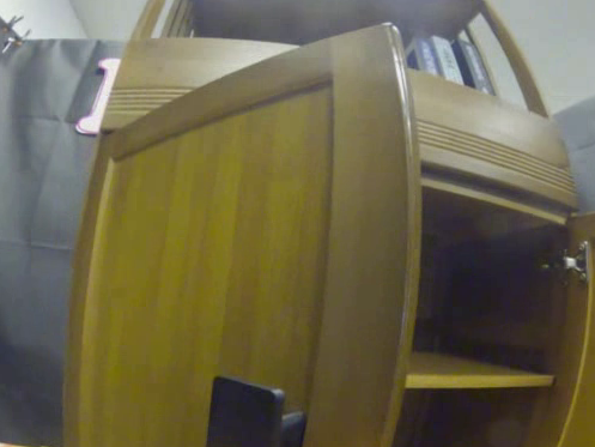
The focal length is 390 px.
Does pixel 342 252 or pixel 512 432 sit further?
pixel 512 432

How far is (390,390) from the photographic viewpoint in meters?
0.126

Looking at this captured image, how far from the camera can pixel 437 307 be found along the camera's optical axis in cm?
73.4

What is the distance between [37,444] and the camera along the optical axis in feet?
2.042

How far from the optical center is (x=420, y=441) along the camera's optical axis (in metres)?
0.667

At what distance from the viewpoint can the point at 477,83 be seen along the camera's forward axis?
623mm

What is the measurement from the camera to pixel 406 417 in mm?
683

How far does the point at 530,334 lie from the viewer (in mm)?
464

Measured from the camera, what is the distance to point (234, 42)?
1.321ft

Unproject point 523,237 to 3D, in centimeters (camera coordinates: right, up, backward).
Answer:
(35.6, -0.4, -52.9)

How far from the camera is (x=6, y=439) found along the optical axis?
0.580 metres

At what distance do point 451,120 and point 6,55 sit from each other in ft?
4.391

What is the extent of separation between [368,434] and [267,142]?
0.542 ft

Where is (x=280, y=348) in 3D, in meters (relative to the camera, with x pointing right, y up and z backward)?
(-0.006, -0.062, -0.160)

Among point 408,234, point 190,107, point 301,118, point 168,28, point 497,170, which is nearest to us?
point 408,234

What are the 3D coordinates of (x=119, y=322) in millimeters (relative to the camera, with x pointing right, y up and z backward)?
(-134, -82, -256)

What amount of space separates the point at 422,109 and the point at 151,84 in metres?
0.297

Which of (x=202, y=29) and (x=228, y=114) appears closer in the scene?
(x=228, y=114)

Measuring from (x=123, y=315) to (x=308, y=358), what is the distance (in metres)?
0.168

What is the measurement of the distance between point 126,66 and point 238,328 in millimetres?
359

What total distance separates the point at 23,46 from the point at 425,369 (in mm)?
1531

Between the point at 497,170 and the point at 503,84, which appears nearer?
the point at 497,170

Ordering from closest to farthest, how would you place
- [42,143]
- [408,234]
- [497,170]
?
[408,234], [497,170], [42,143]
